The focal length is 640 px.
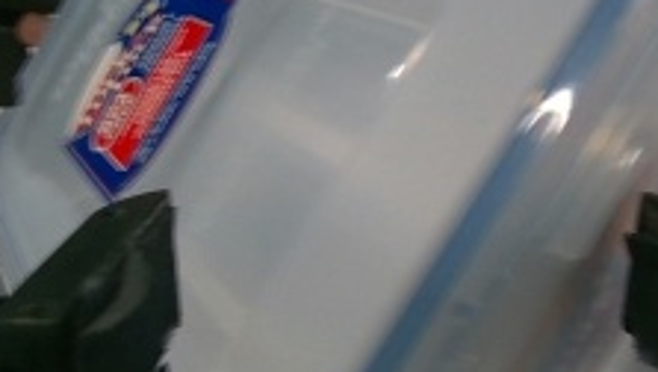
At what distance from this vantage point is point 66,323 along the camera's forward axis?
0.221ft

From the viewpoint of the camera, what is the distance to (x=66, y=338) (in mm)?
67

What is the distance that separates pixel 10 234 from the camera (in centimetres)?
17.5

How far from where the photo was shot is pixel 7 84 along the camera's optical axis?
0.610 ft

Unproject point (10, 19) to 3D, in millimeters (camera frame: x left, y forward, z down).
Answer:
(126, 258, -66)

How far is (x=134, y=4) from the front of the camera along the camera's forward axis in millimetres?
173

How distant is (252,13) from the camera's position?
0.429ft

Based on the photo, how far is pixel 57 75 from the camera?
192 mm

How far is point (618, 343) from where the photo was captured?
0.13m

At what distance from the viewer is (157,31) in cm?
15.6
